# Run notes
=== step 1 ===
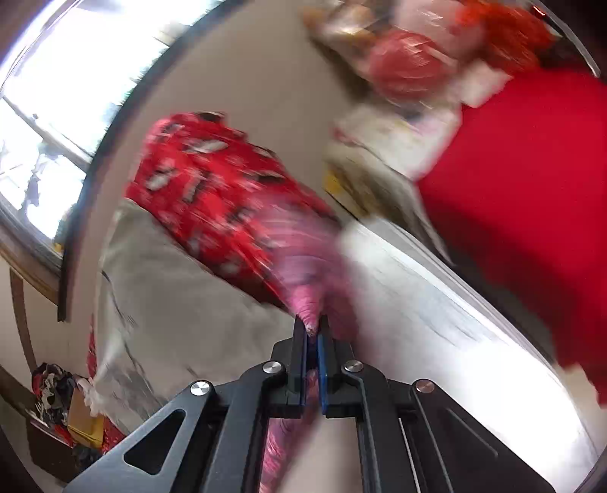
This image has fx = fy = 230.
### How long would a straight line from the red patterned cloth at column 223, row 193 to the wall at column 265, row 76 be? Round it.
Approx. 35cm

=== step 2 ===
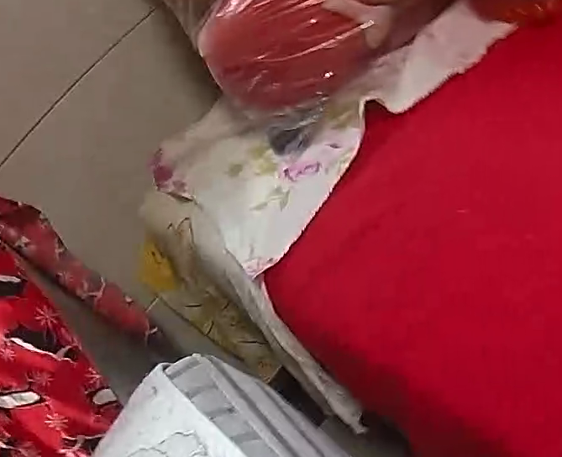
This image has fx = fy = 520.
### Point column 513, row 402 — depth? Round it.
Approx. 20cm

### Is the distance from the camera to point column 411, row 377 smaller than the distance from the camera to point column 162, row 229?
Yes

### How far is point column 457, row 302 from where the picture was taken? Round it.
Approx. 25cm

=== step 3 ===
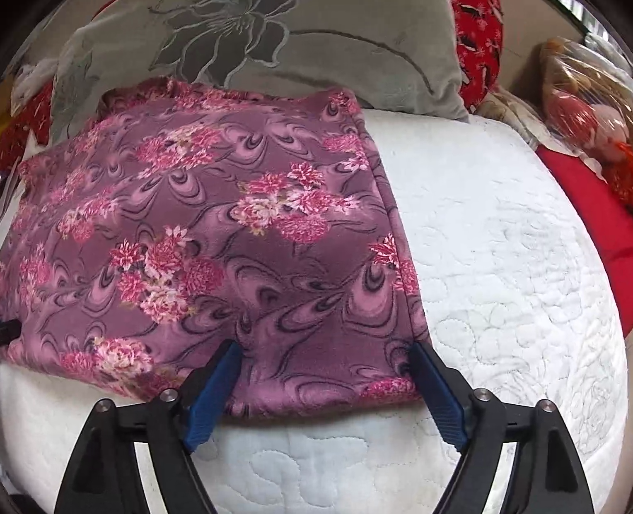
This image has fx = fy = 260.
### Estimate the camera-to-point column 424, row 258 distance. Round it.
Approx. 13cm

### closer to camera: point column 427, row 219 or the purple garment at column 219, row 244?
The purple garment at column 219, row 244

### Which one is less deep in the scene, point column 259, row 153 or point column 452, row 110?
Point column 259, row 153

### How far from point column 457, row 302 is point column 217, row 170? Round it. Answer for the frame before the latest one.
Approx. 30cm

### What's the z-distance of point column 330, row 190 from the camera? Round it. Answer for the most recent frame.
Approx. 15cm

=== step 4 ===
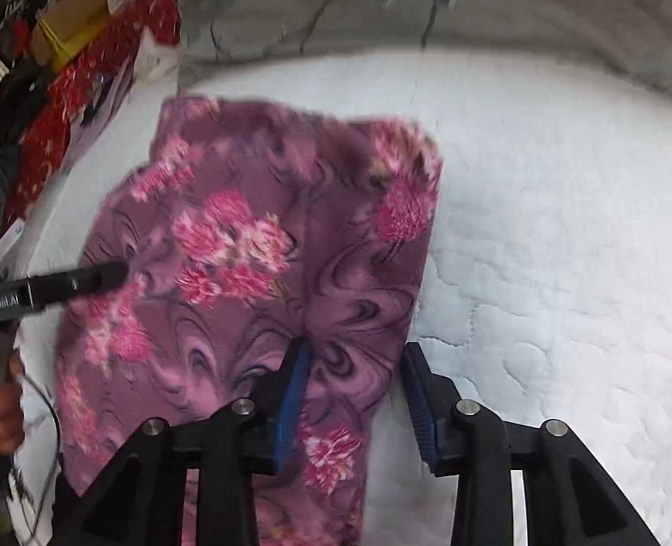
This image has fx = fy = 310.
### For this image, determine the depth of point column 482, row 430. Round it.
Approx. 6cm

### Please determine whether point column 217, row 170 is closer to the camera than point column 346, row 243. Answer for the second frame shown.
No

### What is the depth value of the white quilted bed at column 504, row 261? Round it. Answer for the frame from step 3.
Approx. 13cm

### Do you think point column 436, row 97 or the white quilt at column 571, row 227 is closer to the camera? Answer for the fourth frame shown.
The white quilt at column 571, row 227

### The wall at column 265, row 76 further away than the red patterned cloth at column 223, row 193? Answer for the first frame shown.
Yes

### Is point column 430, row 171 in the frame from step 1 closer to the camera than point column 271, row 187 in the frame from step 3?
No

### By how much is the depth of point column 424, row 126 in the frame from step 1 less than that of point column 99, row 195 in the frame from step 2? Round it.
33cm

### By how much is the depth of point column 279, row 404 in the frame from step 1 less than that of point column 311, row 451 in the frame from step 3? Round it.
2cm

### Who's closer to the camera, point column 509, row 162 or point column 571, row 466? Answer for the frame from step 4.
Point column 571, row 466

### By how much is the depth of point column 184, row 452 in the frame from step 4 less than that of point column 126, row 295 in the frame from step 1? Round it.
16cm

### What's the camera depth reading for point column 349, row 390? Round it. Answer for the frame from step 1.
Approx. 7cm

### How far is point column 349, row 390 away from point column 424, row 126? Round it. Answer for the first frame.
Approx. 34cm

